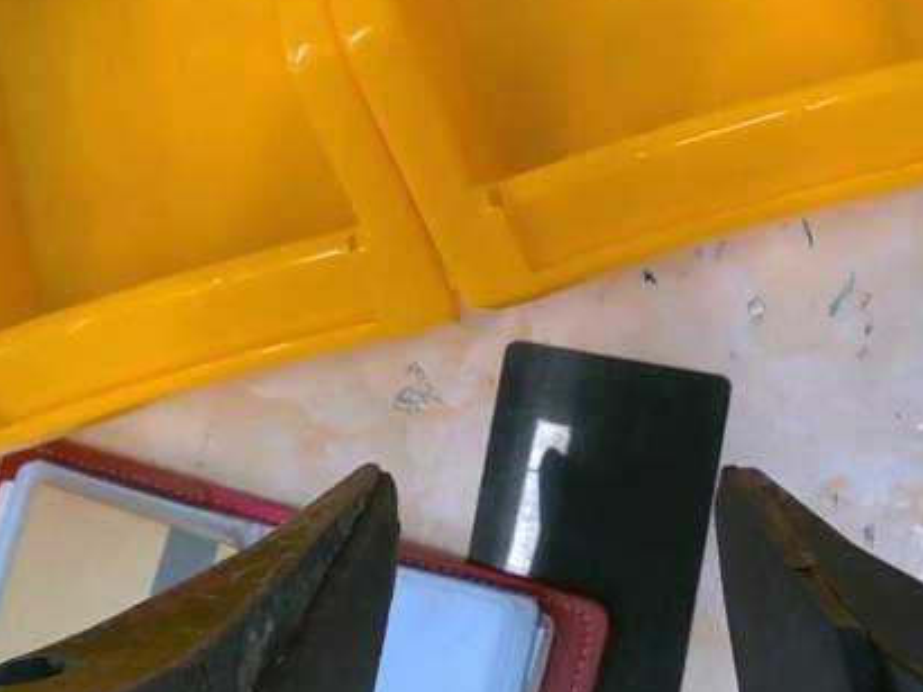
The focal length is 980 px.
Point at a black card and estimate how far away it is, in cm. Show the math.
Location: (609, 423)
Endpoints: (478, 524), (701, 562)
Span in pixels = √((701 − 478)² + (562 − 524)²) = 226 px
Actual span ≈ 5.3 cm
Depth = focal length × actual span / span in pixels = 980 × 5.3 / 226 = 23.0 cm
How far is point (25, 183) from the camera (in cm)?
24.5
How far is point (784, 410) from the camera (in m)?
0.222
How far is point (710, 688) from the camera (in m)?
0.219
